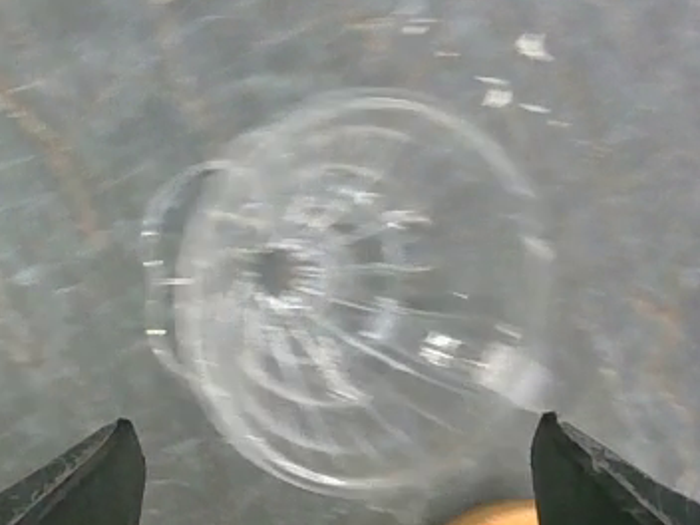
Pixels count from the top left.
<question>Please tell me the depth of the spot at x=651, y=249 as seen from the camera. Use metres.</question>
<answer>0.373 metres</answer>
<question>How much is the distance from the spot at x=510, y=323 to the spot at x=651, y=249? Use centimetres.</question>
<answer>7.8 centimetres</answer>
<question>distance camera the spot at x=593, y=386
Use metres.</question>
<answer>0.366 metres</answer>
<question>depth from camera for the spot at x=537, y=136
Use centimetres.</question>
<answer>34.3 centimetres</answer>
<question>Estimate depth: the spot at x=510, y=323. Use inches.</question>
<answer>13.5 inches</answer>
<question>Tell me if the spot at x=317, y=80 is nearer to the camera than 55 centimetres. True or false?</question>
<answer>True</answer>
